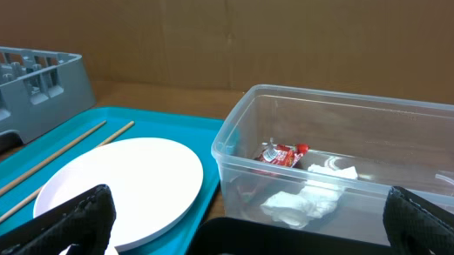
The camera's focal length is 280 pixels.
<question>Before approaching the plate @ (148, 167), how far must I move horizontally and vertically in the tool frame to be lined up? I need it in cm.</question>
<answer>Left by 14 centimeters, then down by 17 centimeters.</answer>
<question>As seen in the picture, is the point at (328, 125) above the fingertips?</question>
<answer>Yes.</answer>
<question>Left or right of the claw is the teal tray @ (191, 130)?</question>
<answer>Left.</answer>
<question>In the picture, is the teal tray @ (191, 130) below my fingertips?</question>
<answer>No.</answer>
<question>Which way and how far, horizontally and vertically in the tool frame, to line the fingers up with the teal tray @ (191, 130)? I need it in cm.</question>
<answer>Left by 10 centimeters, then down by 18 centimeters.</answer>
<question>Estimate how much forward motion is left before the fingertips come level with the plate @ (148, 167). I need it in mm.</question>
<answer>236 millimeters.</answer>
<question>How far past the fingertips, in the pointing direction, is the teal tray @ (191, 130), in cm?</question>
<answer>34 centimeters.</answer>
